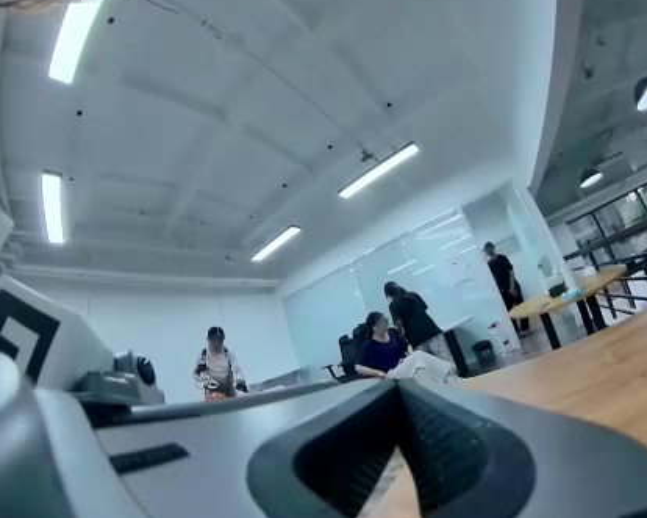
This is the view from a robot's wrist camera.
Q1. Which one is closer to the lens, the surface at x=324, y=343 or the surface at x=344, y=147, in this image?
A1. The surface at x=344, y=147

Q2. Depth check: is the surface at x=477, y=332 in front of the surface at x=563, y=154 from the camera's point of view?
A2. Yes

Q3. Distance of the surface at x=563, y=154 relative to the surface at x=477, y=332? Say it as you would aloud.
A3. Sixteen feet

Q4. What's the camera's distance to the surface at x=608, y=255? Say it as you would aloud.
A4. Ten feet

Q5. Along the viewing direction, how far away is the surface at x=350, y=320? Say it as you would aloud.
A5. Fourteen feet

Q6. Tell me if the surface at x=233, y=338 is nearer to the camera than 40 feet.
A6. Yes

